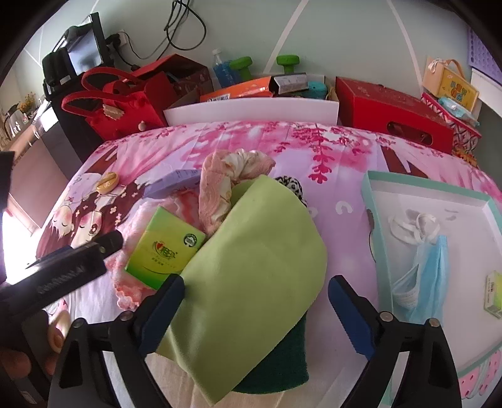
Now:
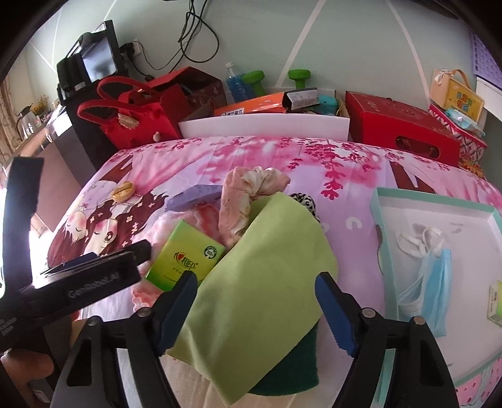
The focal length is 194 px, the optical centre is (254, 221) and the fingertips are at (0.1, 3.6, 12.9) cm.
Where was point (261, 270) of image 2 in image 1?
[243, 257]
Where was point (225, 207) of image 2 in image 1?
[204, 192]
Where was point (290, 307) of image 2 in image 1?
[275, 297]
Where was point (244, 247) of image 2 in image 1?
[224, 234]
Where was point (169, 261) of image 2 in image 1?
[147, 251]
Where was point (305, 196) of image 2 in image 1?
[290, 180]
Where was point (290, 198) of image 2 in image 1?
[275, 181]
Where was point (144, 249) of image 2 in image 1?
[114, 240]
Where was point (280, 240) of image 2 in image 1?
[263, 226]
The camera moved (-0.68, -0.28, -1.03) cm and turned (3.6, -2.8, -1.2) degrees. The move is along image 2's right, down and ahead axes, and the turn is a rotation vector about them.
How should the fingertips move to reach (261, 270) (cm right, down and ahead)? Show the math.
Same point in image 1: (243, 257)
Lens distortion: small
Corrected for the turn = (243, 257) rotated by (-3.6, 2.8, 1.2) degrees = (252, 270)
Parallax in x = 252 − 261 = -9 px, too small to triangulate
Depth by eye ≈ 12.7 cm
Right of the camera = (x − centre x) × depth / focal length = (261 − 254) × 12.7 / 194 = 0.5 cm
Down from the camera = (y − centre y) × depth / focal length = (270 − 221) × 12.7 / 194 = 3.2 cm
Offset = (right, down, depth) − fingertips = (0.5, 3.2, 12.7) − (0.1, 3.6, 12.9) = (0.4, -0.4, -0.2) cm
Is that point where the fingertips would close? yes
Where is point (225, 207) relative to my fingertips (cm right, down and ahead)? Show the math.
Same point in image 1: (204, 192)
Lens distortion: small
Corrected for the turn = (204, 192) rotated by (-3.6, 2.8, 1.2) degrees = (215, 204)
Parallax in x = 215 − 225 = -10 px
Pixels from centre = 215 − 254 = -39 px
Depth = (focal length × move right − pixels from centre × move ahead) / parallax = (194 × (-0.68) − (-39) × (-1.03)) / (-10) = (-131.92 − 40.17) / (-10) = -172.09 / (-10) = 17.2 cm
Right of the camera = (x − centre x) × depth / focal length = (225 − 254) × 17.2 / 194 = -2.6 cm
Down from the camera = (y − centre y) × depth / focal length = (207 − 221) × 17.2 / 194 = -1.2 cm
Offset = (right, down, depth) − fingertips = (-2.6, -1.2, 17.2) − (0.1, 3.6, 12.9) = (-2.7, -4.8, 4.3) cm
Is that point where the fingertips would close? no
